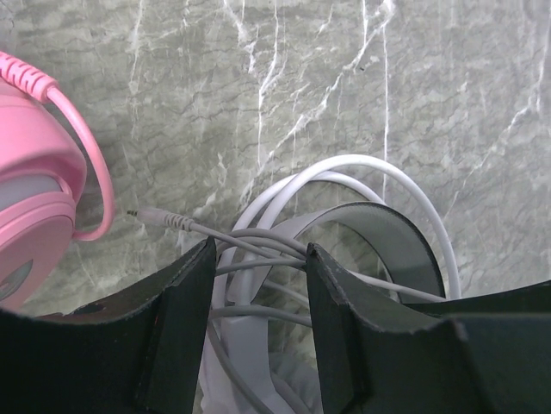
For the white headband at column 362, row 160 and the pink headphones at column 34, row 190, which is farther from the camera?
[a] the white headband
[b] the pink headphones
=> a
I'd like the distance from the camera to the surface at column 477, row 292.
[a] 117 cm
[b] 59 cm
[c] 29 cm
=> c
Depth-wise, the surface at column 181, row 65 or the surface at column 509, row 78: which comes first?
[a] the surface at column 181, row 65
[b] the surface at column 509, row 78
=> a
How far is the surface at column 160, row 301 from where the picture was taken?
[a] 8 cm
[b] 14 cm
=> a
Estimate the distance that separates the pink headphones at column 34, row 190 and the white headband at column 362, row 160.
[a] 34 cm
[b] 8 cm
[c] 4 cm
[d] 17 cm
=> d
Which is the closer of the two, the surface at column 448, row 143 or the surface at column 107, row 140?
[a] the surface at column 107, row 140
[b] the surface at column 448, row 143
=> a
